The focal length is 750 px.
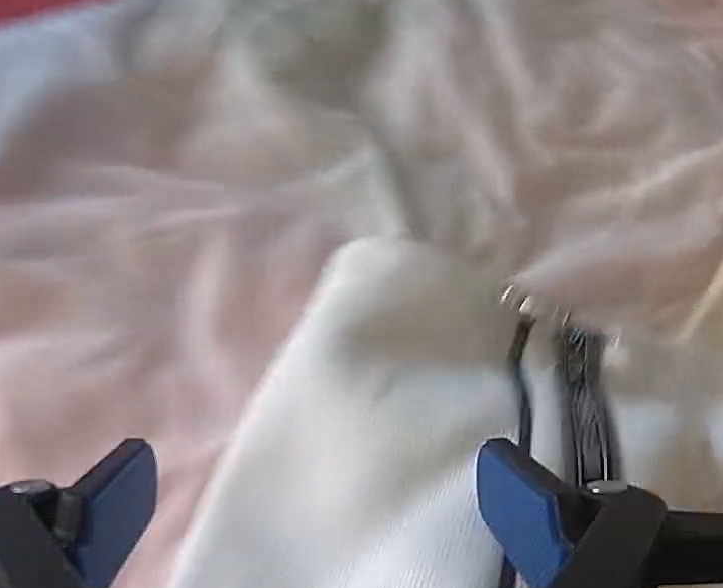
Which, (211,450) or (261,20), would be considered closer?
(211,450)

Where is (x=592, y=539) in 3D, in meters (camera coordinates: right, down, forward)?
(0.027, 0.029, 0.082)

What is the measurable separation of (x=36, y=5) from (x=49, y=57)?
0.543m

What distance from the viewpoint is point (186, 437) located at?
0.228 m

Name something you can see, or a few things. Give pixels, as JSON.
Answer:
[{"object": "white garment", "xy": [356, 488]}, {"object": "dark drawstring", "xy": [583, 397]}]

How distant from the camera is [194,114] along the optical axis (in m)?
0.320

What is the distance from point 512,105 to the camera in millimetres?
347

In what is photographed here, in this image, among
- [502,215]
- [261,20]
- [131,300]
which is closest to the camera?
[131,300]

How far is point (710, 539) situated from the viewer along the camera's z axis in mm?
86

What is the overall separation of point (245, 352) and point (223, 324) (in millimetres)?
14

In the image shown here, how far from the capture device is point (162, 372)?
9.54 inches

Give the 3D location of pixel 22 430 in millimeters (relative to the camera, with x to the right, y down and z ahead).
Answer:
(-110, 45, 224)

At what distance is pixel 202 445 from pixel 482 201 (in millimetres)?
154

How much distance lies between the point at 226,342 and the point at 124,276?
4.8 cm

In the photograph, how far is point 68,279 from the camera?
261 mm

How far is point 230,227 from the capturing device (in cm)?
28.5

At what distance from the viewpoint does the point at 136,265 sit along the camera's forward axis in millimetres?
269

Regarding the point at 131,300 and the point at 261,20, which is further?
the point at 261,20
